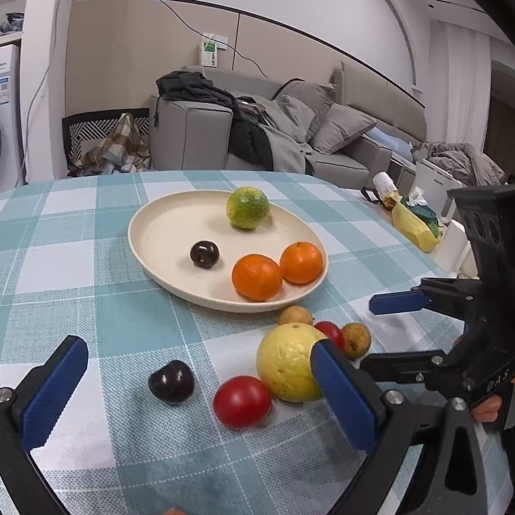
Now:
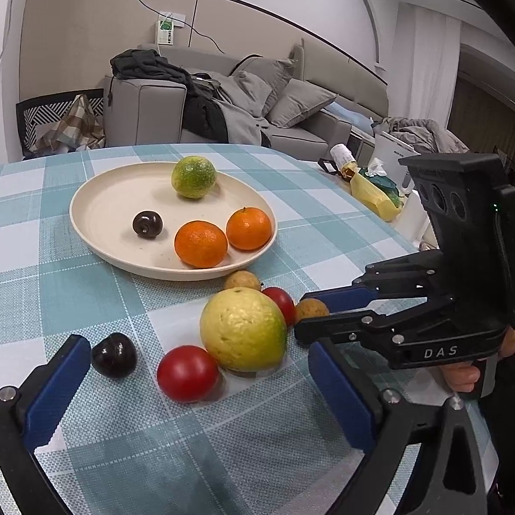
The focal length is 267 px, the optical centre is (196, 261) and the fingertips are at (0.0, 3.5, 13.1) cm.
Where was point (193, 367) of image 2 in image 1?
[248, 396]
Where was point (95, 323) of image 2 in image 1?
[151, 348]
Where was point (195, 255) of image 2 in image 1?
[252, 288]
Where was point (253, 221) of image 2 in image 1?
[306, 256]
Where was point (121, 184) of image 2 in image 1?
[176, 210]
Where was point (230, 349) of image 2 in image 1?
[285, 381]
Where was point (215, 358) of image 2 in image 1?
[269, 388]
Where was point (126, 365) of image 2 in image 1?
[184, 392]
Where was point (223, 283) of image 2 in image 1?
[277, 316]
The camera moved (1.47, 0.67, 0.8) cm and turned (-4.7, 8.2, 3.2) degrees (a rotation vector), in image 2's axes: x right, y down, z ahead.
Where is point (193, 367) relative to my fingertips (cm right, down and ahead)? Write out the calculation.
In image 1: (248, 396)
Lens distortion: too large to triangulate
Depth by eye ≈ 12.3 cm
Right of the camera ≈ -0.2 cm
Down from the camera ≈ 5.2 cm
From the fingertips = (right, down, depth) − fingertips = (-0.2, 5.2, 12.3) − (0.0, 3.5, 13.1) = (-0.2, 1.7, -0.8) cm
Would the fingertips close on that exact spot? maybe
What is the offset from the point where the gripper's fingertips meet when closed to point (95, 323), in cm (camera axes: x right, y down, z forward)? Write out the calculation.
In image 1: (151, 348)
Lens distortion: too large to triangulate
Depth by eye ≈ 16.3 cm
Right of the camera ≈ -6.7 cm
Down from the camera ≈ 4.1 cm
From the fingertips = (right, down, depth) − fingertips = (-6.7, 4.1, 16.3) − (0.0, 3.5, 13.1) = (-6.7, 0.6, 3.2) cm
Would the fingertips close on that exact spot? no
